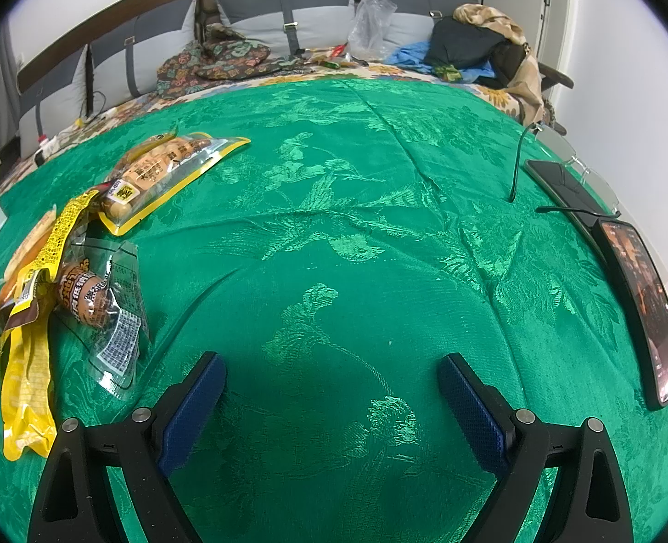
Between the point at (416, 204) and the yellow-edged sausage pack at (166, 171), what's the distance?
0.190m
